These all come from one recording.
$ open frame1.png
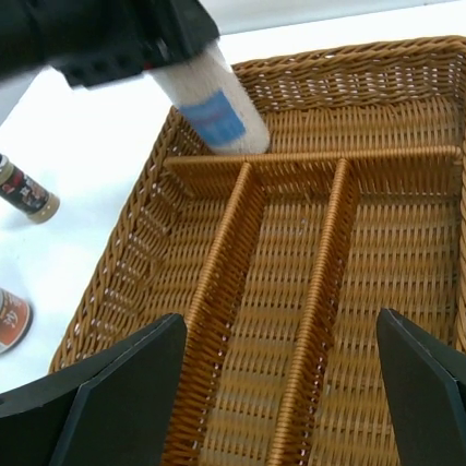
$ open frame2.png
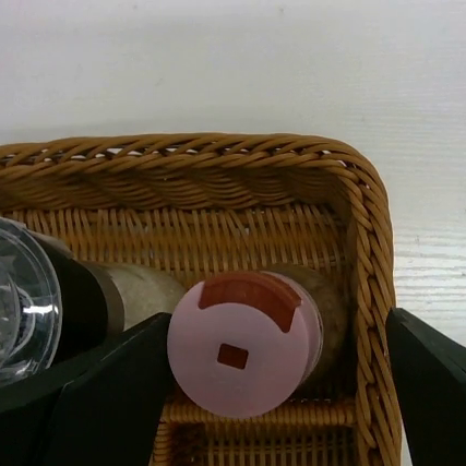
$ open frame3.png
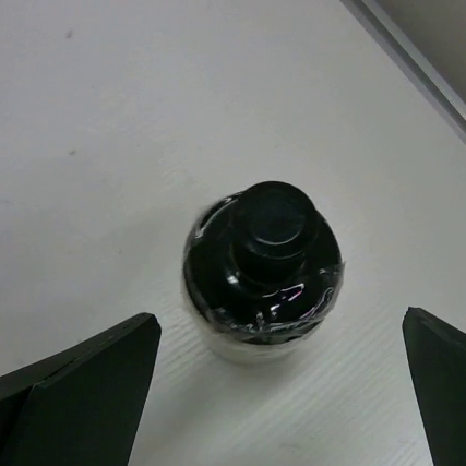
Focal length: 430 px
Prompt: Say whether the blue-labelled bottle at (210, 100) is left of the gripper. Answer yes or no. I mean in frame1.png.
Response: yes

